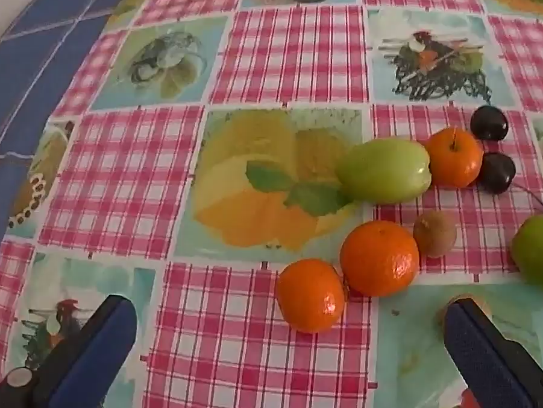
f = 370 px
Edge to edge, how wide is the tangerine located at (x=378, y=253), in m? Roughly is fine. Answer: 0.04 m
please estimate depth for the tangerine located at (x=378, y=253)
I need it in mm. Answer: 168 mm
